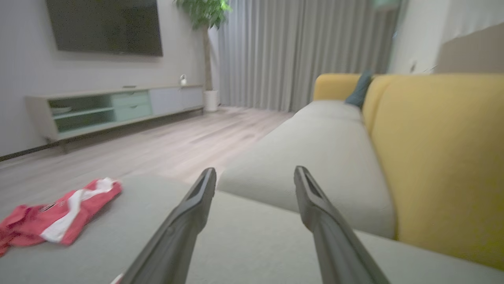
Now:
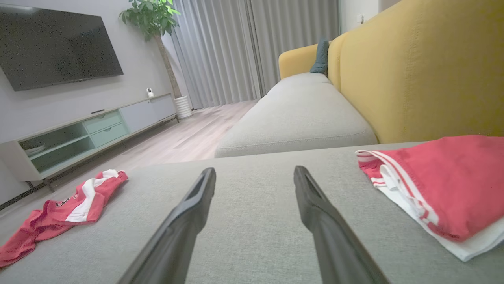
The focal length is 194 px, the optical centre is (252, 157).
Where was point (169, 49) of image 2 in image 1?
[213, 43]
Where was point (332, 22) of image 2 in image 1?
[381, 55]
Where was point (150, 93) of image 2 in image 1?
[183, 80]
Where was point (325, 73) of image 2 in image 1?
[360, 107]
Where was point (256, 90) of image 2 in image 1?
[286, 102]
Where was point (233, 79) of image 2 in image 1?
[266, 85]
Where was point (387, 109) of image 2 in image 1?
[416, 196]
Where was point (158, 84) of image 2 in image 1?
[194, 73]
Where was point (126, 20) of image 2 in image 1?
[180, 5]
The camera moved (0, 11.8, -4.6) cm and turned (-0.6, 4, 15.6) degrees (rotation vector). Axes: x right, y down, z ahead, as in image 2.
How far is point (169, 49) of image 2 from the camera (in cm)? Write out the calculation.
Same point in image 1: (213, 43)
Lens distortion: small
Corrected for the turn = (213, 43) rotated by (0.6, -4, -15.6) degrees = (168, 55)
Shift in y = 55 - 49 = 6 px, too small to triangulate
Depth: about 371.7 cm
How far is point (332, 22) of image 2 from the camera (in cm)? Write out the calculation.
Same point in image 1: (381, 55)
Lens distortion: small
Corrected for the turn = (381, 55) rotated by (0.6, -4, -15.6) degrees = (332, 28)
Shift in y = 28 - 22 = 6 px, too small to triangulate
Depth: about 307.7 cm
